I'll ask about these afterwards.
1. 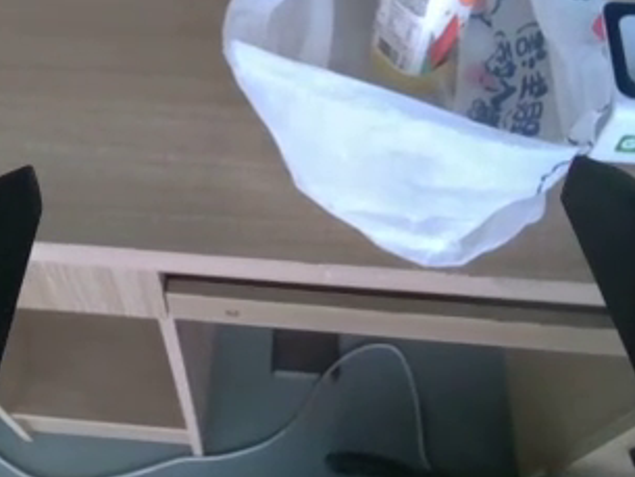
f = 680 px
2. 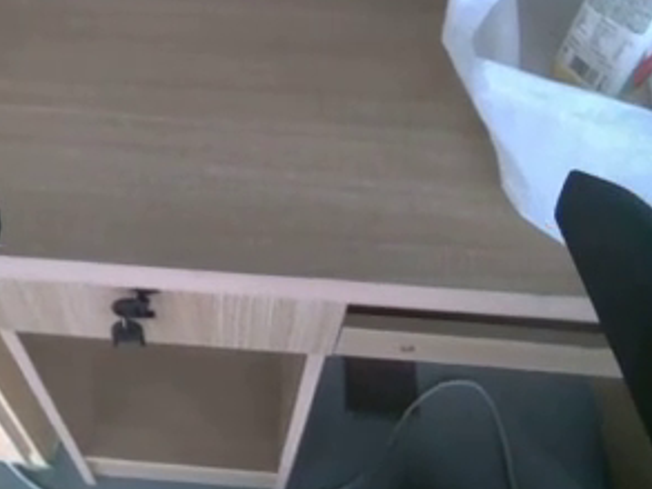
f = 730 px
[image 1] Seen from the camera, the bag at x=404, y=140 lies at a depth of 41 centimetres.
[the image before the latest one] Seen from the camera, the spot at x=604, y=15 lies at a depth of 53 centimetres.
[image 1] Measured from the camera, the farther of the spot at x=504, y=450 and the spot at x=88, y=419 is the spot at x=504, y=450.
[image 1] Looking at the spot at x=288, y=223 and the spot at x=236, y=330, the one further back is the spot at x=236, y=330.
